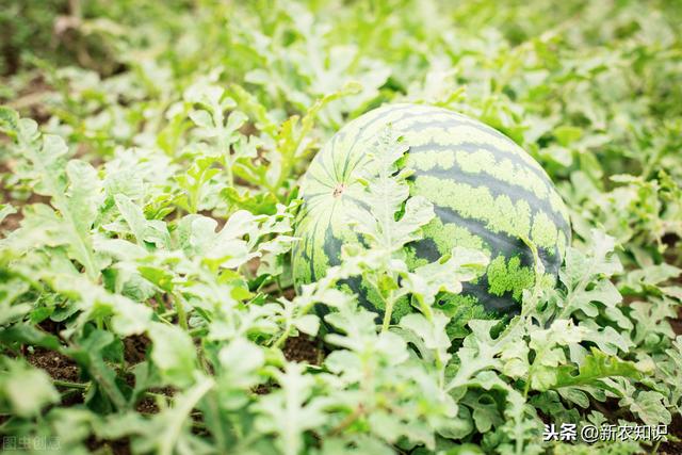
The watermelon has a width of 270 millimetres.
